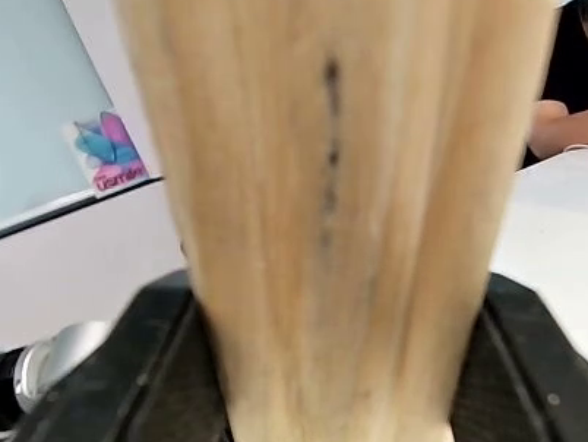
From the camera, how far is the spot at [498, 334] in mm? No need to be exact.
60

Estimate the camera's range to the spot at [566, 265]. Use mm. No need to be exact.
446

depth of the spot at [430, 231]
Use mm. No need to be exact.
59

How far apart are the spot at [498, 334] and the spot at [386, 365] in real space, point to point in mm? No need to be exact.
17

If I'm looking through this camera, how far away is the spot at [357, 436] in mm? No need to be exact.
75

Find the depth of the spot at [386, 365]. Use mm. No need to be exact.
67

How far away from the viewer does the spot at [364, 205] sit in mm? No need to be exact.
58

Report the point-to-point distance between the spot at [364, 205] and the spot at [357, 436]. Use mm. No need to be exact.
44

